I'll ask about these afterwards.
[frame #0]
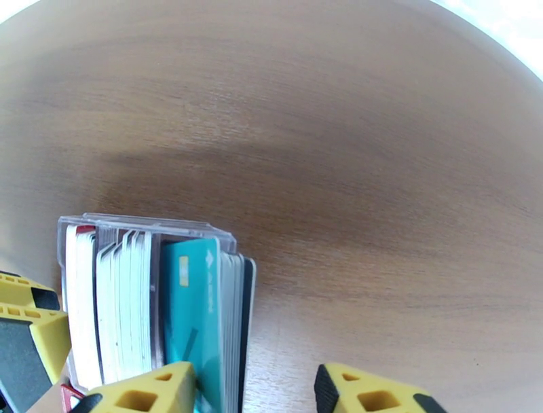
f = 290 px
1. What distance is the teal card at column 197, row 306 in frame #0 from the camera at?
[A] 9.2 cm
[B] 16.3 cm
A
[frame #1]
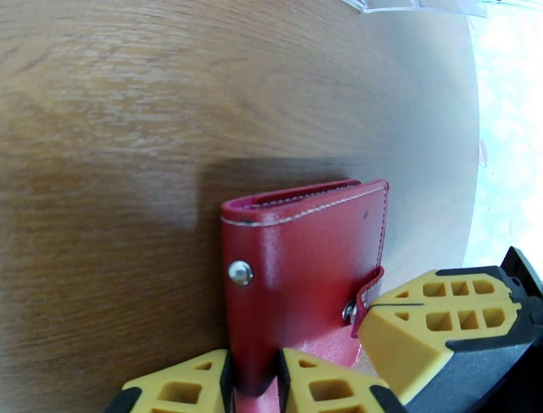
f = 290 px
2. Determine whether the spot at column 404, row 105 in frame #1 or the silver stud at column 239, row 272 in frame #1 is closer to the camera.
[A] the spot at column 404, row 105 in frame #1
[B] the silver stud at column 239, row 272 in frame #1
B
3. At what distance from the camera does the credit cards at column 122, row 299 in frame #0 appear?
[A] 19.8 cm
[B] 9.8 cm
B
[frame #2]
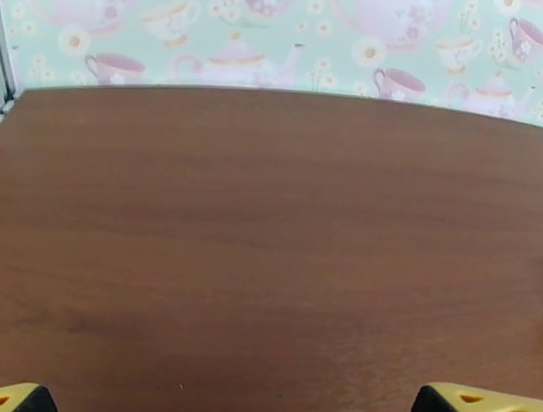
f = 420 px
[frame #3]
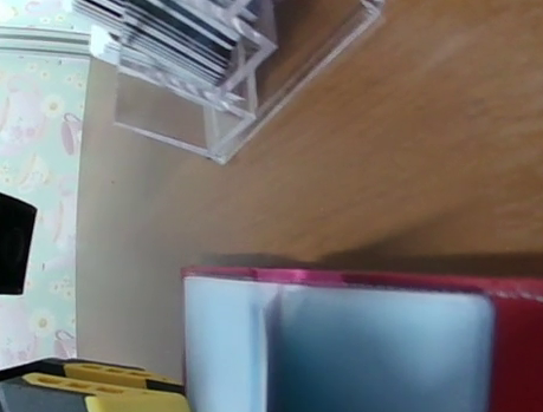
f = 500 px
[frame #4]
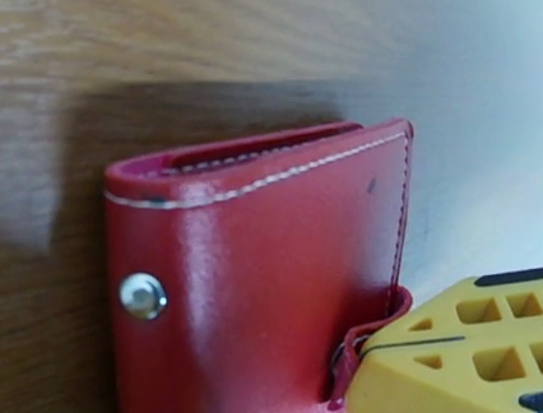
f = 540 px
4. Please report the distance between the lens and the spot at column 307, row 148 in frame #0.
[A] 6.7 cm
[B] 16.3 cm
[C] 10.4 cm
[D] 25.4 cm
B
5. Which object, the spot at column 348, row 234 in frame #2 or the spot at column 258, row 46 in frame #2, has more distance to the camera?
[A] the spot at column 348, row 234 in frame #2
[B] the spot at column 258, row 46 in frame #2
B
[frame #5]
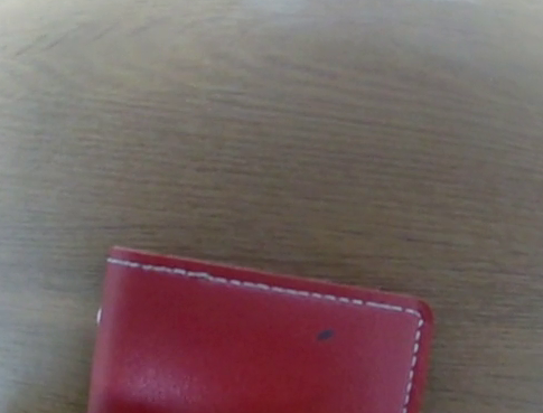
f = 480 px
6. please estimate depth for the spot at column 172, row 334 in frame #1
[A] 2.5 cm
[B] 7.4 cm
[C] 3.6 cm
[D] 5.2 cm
B
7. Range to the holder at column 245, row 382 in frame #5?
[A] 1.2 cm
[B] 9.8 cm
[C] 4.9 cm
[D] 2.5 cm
B
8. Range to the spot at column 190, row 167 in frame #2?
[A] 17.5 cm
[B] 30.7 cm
B
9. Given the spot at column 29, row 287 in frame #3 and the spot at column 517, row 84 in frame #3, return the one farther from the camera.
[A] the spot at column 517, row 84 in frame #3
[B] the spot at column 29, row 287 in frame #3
B
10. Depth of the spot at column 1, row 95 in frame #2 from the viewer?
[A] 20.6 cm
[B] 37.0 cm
B
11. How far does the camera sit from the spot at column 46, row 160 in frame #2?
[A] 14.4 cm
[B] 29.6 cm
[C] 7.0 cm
B
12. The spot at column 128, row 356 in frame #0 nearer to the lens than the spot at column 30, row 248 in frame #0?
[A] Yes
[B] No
A
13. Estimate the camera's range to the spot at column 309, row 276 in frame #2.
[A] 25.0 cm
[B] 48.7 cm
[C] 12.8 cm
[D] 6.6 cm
A
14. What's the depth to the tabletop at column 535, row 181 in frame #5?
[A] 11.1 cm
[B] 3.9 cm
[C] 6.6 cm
A
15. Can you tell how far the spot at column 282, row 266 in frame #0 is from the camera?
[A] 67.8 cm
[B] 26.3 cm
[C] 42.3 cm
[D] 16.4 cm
D
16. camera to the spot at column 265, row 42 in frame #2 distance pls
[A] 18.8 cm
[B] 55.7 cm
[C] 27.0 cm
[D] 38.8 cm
D
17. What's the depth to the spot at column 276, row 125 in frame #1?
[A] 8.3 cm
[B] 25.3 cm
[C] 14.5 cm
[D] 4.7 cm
A
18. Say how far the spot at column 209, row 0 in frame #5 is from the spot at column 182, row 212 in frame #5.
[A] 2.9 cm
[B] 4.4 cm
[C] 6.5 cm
C
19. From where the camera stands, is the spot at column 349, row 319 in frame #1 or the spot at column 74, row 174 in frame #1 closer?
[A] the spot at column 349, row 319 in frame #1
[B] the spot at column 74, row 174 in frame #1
B
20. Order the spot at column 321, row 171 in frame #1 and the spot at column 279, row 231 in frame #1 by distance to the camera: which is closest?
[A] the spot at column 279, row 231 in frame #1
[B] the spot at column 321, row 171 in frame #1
A
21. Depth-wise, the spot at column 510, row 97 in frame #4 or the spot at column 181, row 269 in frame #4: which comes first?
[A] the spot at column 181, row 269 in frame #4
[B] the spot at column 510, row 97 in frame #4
A
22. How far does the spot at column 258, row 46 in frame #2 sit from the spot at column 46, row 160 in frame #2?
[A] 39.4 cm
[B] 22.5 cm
B
